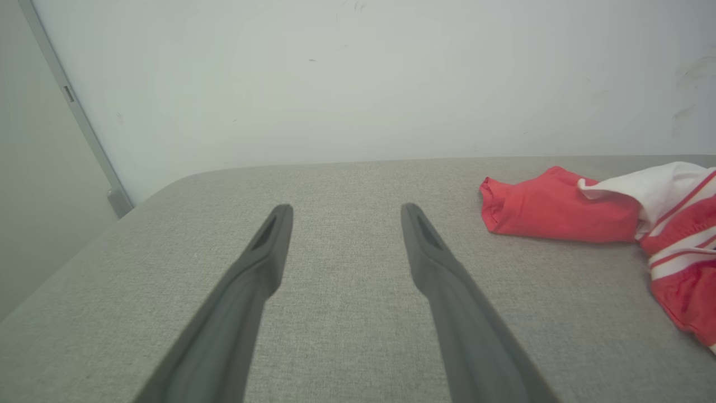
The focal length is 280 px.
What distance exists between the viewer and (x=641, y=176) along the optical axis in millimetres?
239

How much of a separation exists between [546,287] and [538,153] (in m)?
0.556

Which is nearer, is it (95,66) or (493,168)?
(493,168)

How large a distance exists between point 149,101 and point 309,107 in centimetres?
39.6

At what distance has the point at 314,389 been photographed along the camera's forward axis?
0.179 meters

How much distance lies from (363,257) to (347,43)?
48.1 centimetres

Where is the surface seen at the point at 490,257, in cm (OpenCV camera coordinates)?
(12.8, 6.1, 25.8)

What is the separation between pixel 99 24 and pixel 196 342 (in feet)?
2.758

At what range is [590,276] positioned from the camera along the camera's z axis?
9.03 inches

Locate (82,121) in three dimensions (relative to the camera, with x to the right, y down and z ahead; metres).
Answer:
(-0.694, -0.184, 0.664)

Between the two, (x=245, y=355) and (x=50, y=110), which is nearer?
(x=245, y=355)

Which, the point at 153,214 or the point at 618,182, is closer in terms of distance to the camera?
the point at 618,182

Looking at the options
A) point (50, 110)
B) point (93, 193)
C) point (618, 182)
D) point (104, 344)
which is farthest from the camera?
point (93, 193)

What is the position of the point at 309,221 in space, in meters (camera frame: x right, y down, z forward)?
(-0.056, 0.034, 0.328)

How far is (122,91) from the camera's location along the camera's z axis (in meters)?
0.642

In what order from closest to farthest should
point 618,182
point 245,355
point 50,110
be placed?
point 245,355 < point 618,182 < point 50,110

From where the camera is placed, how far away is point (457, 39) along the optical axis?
1.812 feet

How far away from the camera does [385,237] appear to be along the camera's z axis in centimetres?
29.4

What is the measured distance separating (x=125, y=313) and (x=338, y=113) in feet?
1.728

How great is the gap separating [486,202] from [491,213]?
0.015 metres

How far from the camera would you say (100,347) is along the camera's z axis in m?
0.214

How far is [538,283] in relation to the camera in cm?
22.9

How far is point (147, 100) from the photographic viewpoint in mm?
651
